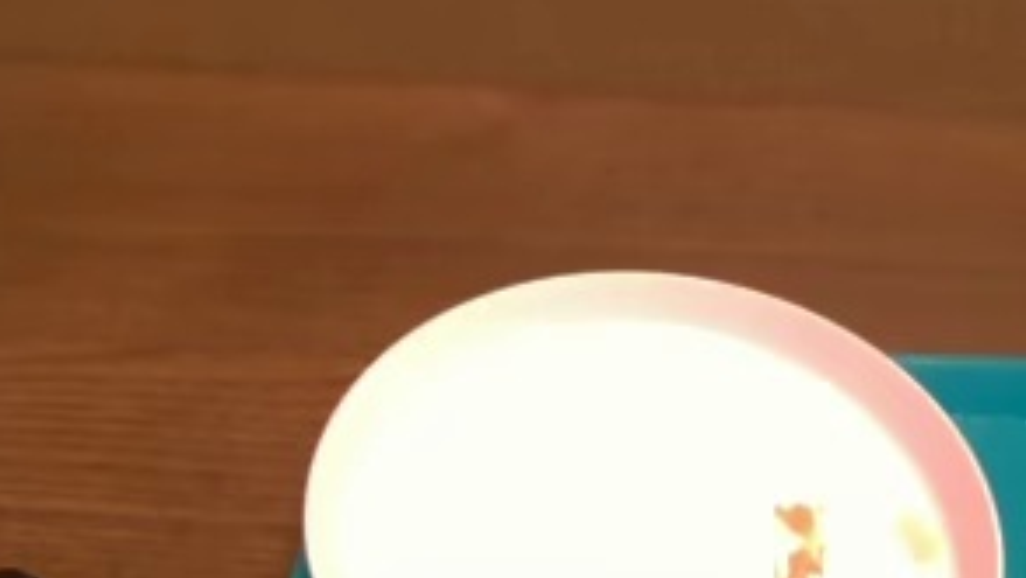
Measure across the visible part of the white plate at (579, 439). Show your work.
Real size ≈ 18.2 cm
Edges: (309, 542), (999, 542)
Size in pixels = 999 − 309 = 690 px
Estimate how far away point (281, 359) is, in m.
0.400
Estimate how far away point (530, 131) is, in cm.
56.9
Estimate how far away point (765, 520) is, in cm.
33.0
